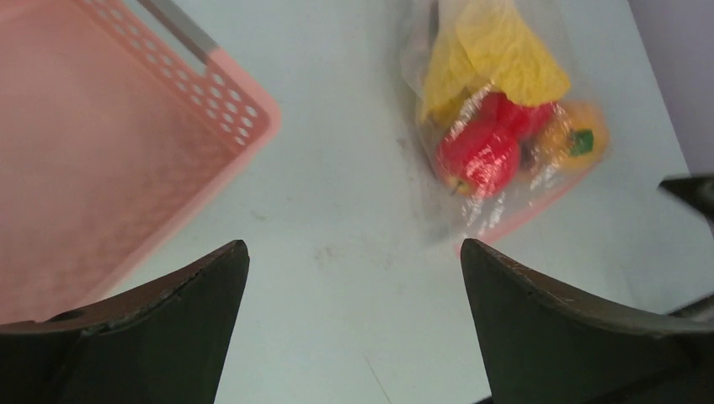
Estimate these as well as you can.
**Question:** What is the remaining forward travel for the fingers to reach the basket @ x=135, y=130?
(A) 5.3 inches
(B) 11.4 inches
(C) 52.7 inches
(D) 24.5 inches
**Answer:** (A) 5.3 inches

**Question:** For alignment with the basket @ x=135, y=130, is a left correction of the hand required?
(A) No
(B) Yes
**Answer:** (B) Yes

